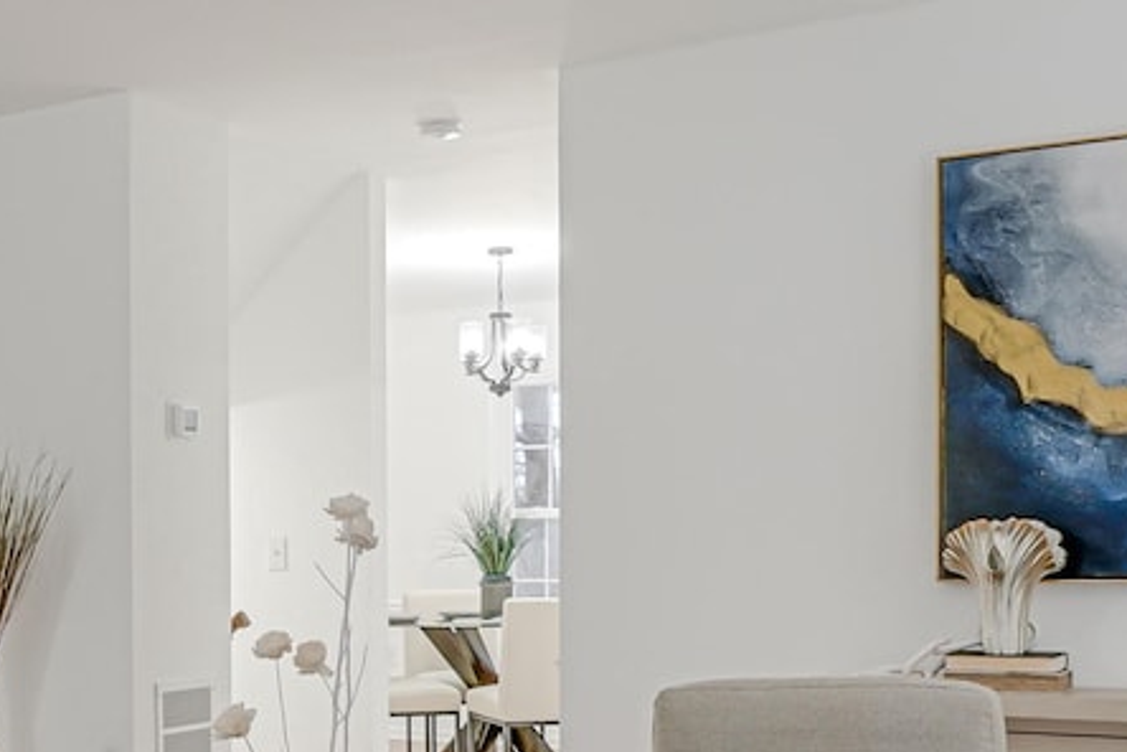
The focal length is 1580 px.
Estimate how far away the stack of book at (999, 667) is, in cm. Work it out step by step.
Edges: (940, 669), (1072, 671)
Actual size ~ 31.6 cm
Size in pixels = sqrt((1072 - 940)**2 + (671 - 669)**2) = 132 px
Distance from the camera = focal length * actual size / size in pixels = 1580 * 31.6 / 132 = 378.2 cm
